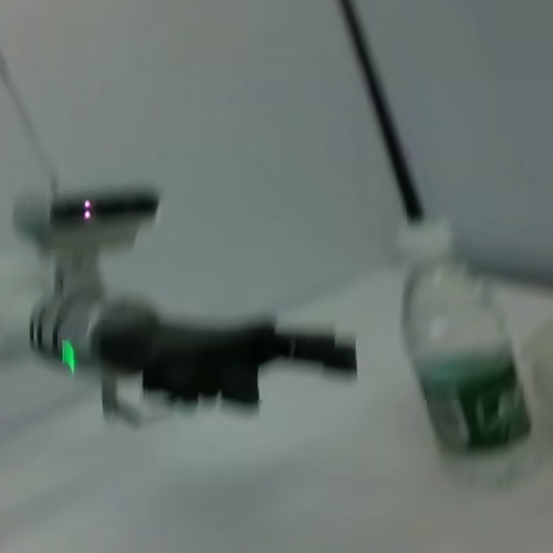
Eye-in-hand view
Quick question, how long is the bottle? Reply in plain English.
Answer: Roughly 6.7 in.
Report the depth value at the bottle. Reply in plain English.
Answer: Its depth is about 17.6 in.
